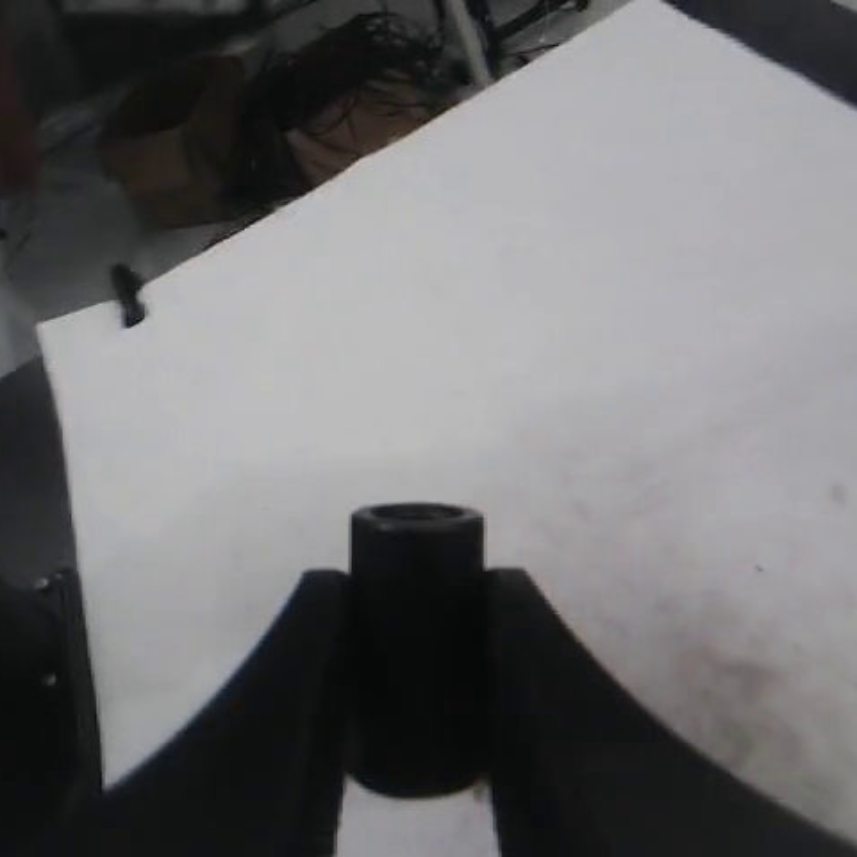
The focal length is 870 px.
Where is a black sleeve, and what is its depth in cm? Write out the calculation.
Location: (416, 552)
Edge pixels: (418, 504), (418, 797)
Span in the image = 797 - 504 = 293 px
Physical span ~ 3.5 cm
Distance from the camera = focal length * physical span / span in the image = 870 * 3.5 / 293 = 10.4 cm
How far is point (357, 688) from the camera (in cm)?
11.0
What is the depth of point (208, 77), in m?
2.061
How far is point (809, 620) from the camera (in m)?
0.388
